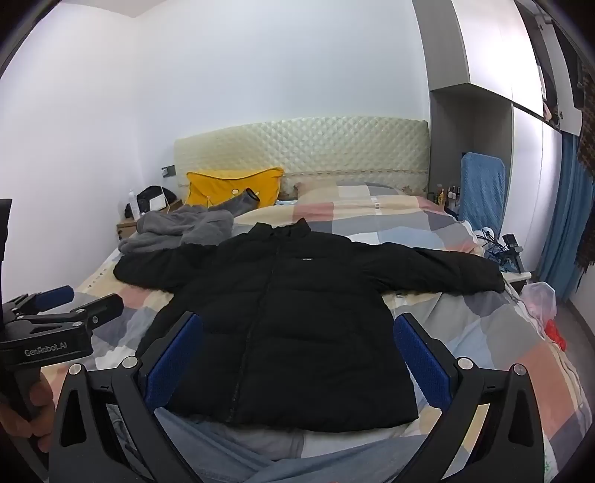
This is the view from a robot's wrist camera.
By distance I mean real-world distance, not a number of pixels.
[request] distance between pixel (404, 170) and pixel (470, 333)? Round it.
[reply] It's about 46 inches.
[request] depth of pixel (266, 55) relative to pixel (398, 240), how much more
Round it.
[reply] Looks like 13 inches.
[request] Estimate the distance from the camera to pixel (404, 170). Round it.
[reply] 50 inches from the camera.
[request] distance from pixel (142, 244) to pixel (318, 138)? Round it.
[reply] It's about 44 inches.
